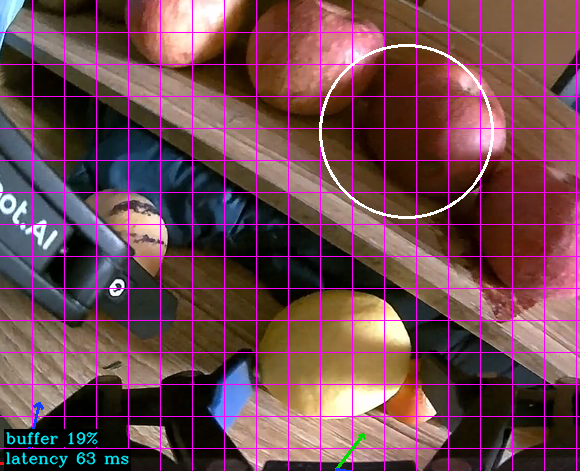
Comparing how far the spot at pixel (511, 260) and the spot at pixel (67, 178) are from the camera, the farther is the spot at pixel (67, 178).
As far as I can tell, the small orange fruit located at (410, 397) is 6.0in from the camera.
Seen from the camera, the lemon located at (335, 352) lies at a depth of 5.1in.
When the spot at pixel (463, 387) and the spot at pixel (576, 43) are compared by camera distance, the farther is the spot at pixel (576, 43).
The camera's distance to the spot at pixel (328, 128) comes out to 7.4in.
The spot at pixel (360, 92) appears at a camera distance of 6.9in.
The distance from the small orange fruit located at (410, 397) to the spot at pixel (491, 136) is 4.7in.
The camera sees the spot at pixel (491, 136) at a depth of 5.6in.
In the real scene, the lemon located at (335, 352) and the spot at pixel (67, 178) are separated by 7.4in, point to point.
